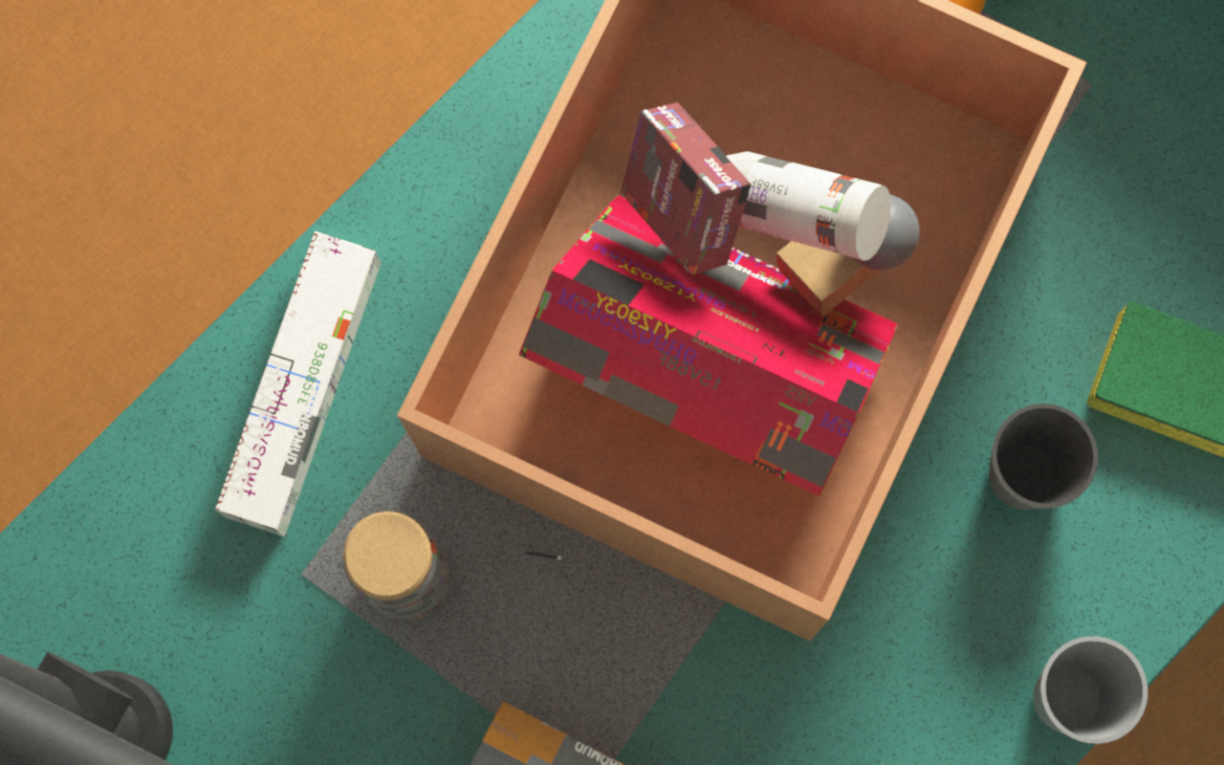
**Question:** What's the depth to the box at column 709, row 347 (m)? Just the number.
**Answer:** 1.54

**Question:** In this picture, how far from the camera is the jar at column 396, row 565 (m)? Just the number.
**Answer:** 1.54

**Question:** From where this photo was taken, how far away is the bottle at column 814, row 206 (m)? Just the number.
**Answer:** 1.53

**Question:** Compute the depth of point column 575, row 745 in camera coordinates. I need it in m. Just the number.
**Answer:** 1.59

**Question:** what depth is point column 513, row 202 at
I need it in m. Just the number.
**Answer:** 1.56

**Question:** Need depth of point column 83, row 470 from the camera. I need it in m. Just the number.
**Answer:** 1.70

